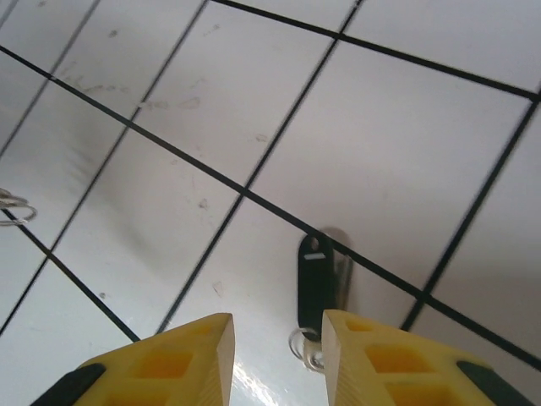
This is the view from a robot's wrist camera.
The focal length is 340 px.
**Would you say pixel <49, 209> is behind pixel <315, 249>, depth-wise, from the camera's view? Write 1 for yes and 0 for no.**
1

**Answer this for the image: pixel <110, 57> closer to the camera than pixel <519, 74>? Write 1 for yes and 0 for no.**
0

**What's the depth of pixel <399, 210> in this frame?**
15.2 cm

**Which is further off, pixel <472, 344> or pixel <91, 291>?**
Pixel <91, 291>

